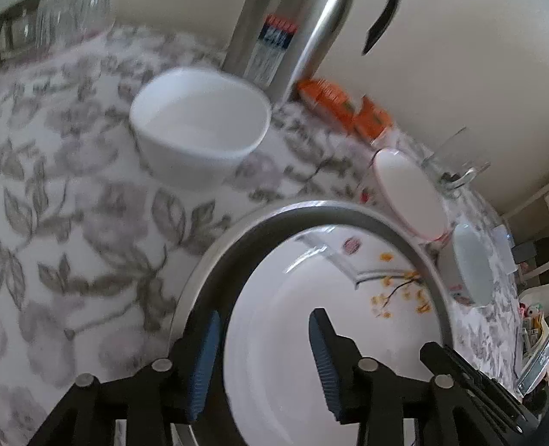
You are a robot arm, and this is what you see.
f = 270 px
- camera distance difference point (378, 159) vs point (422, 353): 3.5 in
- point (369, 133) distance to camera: 13.4 in
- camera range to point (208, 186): 8.7 in
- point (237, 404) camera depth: 4.1 in
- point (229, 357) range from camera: 4.6 in
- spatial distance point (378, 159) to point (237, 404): 9.7 in
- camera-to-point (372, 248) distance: 7.7 in
